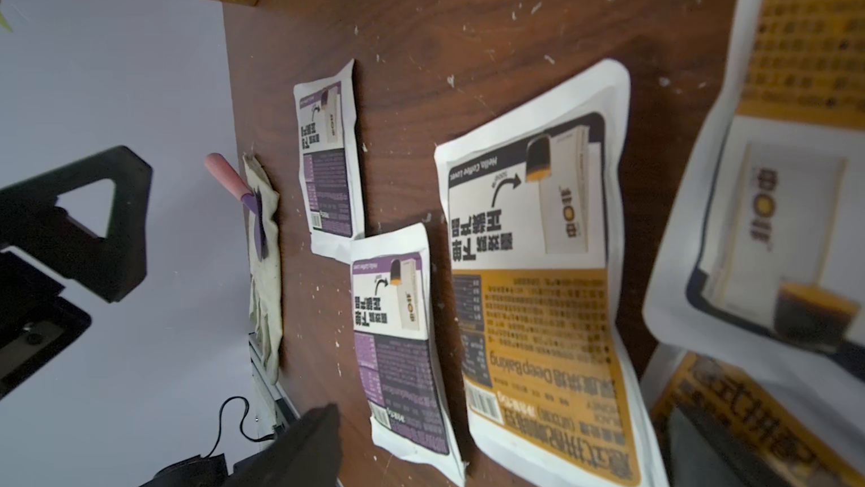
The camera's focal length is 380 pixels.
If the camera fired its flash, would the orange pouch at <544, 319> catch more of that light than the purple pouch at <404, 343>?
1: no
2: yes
2: yes
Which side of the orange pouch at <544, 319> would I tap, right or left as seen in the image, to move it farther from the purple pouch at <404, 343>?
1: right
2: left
2: left
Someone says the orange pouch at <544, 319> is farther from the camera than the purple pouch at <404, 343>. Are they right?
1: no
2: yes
1: no
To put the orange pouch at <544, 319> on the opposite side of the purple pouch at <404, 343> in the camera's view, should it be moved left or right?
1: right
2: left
2: left
